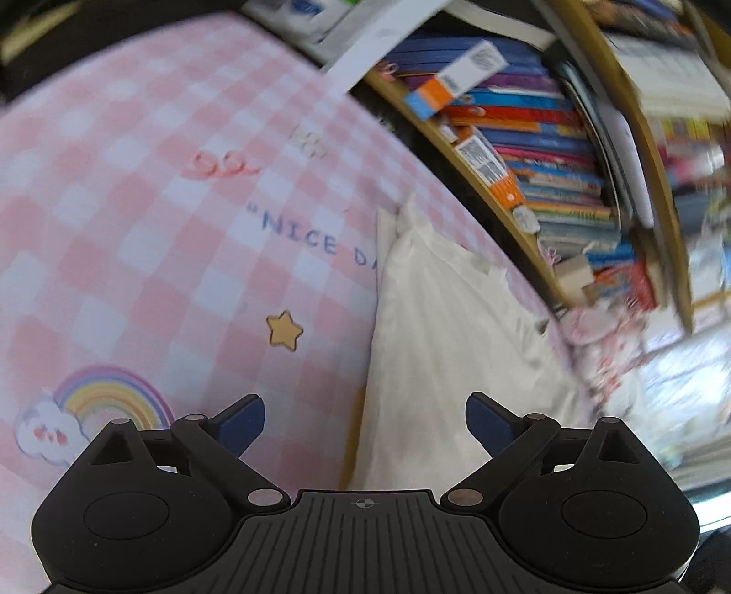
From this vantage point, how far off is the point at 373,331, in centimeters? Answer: The depth is 25.3 centimeters.
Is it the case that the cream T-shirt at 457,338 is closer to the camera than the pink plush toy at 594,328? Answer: Yes.
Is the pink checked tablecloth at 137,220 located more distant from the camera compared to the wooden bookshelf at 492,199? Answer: No.
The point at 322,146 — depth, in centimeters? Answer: Its depth is about 29.5 centimeters.
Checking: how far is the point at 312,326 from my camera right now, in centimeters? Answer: 21.6 centimeters.
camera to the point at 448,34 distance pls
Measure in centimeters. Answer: Around 35.4 centimeters.
